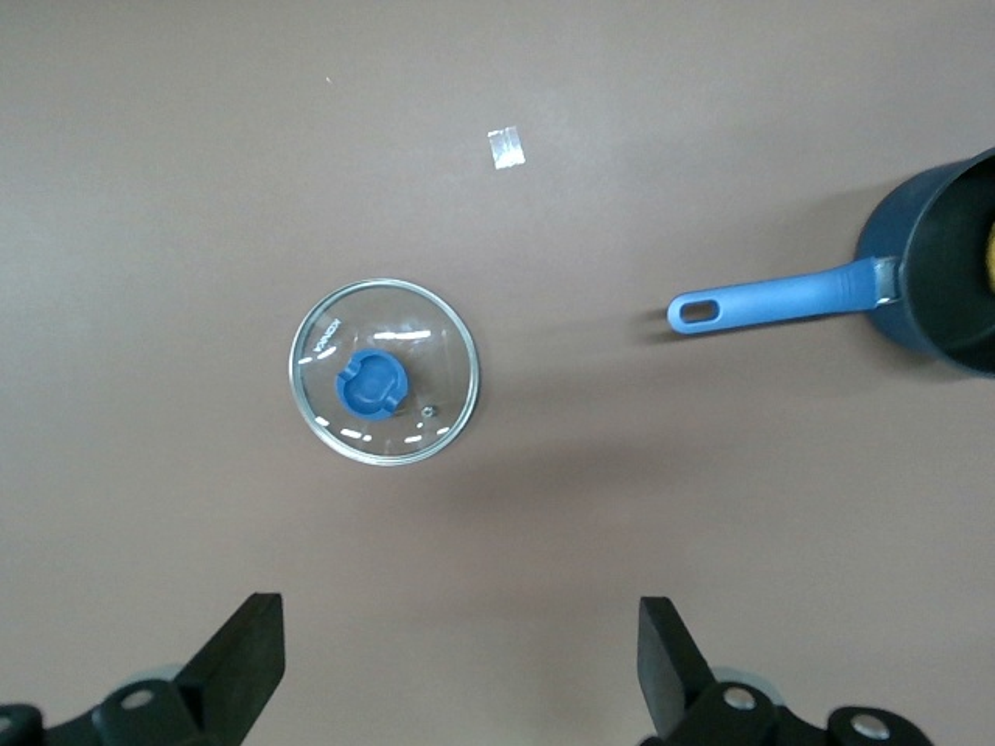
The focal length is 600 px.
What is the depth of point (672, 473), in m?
0.554
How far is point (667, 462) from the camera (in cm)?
55.2
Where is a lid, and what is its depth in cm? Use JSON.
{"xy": [384, 366], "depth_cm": 50.2}
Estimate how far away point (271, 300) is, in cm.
54.1
